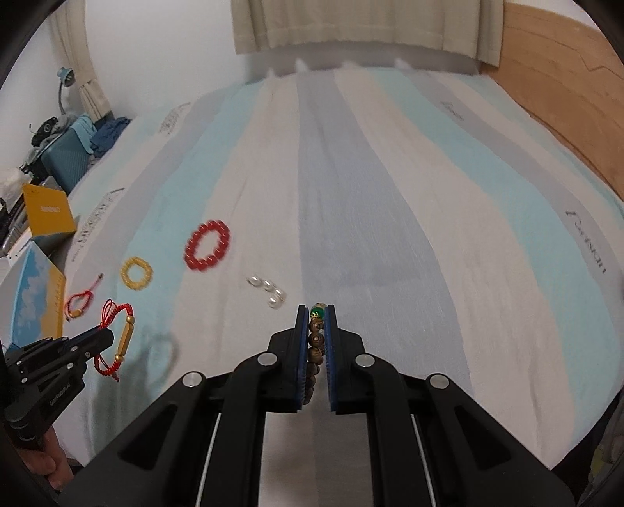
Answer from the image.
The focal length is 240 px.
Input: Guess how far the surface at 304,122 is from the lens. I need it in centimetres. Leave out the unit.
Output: 54.5
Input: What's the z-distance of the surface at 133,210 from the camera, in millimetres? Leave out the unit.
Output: 386
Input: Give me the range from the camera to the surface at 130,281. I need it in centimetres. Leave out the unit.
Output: 26.4
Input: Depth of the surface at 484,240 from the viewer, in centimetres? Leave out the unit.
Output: 26.0
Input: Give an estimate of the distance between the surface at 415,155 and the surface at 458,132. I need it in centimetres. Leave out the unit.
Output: 22.7
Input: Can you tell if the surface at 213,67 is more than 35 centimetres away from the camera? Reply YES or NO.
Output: YES.
